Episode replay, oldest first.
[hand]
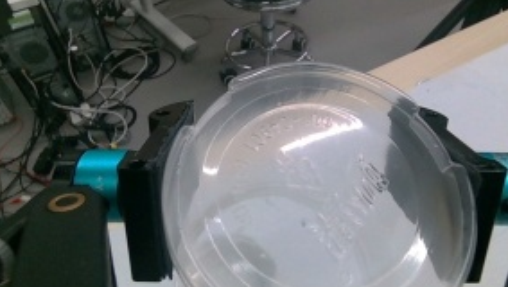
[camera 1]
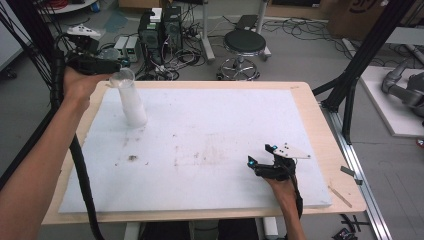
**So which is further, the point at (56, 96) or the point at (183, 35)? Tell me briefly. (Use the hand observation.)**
The point at (183, 35) is the more distant one.

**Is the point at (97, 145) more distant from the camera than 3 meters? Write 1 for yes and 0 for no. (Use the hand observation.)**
0

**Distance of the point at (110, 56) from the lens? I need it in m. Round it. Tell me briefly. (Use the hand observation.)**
1.6 meters.

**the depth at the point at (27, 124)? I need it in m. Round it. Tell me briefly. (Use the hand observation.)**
Maybe 1.4 meters.

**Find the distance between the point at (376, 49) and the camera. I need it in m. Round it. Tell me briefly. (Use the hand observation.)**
Approximately 1.6 meters.

